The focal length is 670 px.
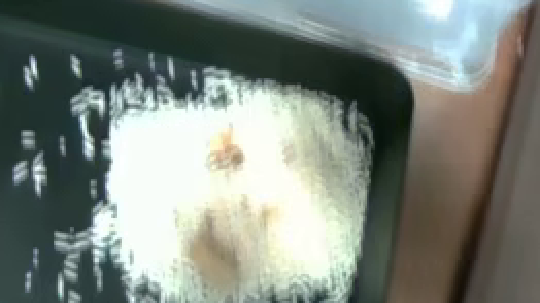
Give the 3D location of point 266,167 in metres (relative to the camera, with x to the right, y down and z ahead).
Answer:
(0.000, 0.008, 0.333)

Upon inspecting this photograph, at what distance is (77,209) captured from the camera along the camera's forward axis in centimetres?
32.3

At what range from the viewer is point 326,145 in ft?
1.12

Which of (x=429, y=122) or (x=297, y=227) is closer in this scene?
(x=297, y=227)

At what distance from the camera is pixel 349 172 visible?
338mm

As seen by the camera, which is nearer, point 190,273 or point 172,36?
point 190,273

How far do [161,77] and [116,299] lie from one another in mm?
113

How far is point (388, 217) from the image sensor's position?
0.31 meters

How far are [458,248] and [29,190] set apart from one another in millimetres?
206

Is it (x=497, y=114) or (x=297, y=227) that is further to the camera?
(x=497, y=114)

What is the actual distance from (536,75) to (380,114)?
10.2cm

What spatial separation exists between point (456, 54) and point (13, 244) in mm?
239

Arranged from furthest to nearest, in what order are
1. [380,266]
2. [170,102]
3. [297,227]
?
[170,102], [297,227], [380,266]

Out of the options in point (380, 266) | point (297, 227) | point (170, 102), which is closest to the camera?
point (380, 266)

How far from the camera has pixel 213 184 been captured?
0.33m

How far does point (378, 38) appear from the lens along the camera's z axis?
1.202 feet

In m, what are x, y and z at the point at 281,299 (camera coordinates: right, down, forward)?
(0.006, 0.067, 0.312)

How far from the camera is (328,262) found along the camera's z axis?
31.9 centimetres

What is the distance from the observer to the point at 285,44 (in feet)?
1.10

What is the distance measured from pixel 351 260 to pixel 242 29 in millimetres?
124

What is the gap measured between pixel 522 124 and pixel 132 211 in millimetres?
209

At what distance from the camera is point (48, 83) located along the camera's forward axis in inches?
13.72

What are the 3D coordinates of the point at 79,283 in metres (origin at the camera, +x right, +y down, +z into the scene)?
(-0.082, 0.057, 0.311)
